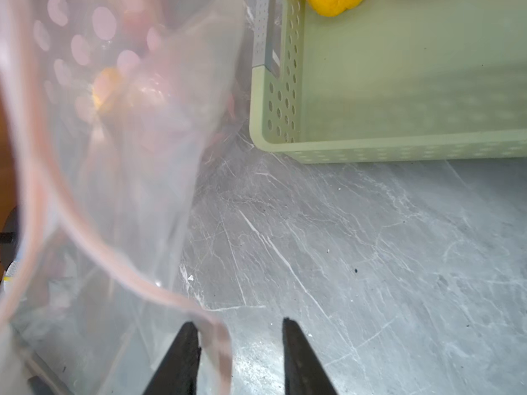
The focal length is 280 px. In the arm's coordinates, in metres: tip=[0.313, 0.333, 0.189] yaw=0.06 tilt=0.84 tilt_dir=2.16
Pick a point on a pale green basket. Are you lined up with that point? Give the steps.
Pale green basket: pixel (502, 62)
Where the gripper would land, going straight down: (341, 282)
Offset right in the image ≈ 0.128 m
Offset up in the image ≈ 0.154 m
Image right, in the arm's axes = (cos(yaw), sin(yaw)) = (cos(0.06), sin(0.06)) = (0.998, 0.060)
Image up, in the arm's axes = (-sin(yaw), cos(yaw)) = (-0.060, 0.998)
Move = offset right × image right + offset up × image up = 0.128 × (0.998, 0.060) + 0.154 × (-0.060, 0.998) = (0.119, 0.161) m
New position = tip + move = (0.313, 0.333) + (0.119, 0.161) = (0.432, 0.494) m
Distance to move = √(0.119² + 0.161²) = 0.200 m
Lined up (within 0.02 m)? 0.200 ≥ 0.02, so no
